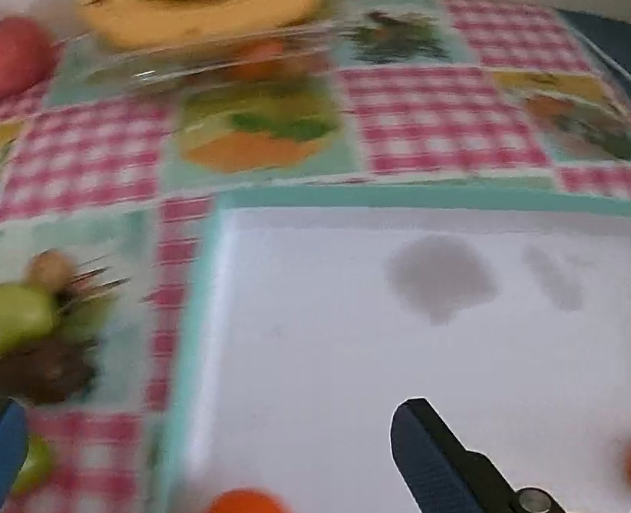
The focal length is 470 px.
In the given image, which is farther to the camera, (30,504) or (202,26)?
(202,26)

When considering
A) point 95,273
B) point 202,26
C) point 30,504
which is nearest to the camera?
point 30,504

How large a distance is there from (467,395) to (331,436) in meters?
0.065

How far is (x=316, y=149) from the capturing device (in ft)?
0.925

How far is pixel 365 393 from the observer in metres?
0.202

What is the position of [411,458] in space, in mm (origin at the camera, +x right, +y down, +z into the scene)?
(24, 45, 100)

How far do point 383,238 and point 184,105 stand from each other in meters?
0.177

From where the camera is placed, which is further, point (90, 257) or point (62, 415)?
point (90, 257)

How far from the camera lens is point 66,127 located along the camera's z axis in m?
0.312

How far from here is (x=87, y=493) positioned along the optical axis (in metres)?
0.176

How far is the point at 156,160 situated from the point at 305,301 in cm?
13.7

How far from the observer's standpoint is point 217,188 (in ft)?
0.872

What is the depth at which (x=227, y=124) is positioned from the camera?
0.300 m

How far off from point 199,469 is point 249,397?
39 mm

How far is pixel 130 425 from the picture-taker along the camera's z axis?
19.5 centimetres

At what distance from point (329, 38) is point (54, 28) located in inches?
12.21

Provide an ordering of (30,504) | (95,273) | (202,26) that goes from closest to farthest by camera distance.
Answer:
(30,504) → (95,273) → (202,26)

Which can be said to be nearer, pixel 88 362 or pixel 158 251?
pixel 88 362

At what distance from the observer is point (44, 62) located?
0.353m

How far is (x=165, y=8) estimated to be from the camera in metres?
0.277

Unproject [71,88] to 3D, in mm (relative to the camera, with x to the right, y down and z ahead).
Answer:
(-204, -149, 349)

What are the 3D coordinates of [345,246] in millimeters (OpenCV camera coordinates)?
(16, -5, 243)
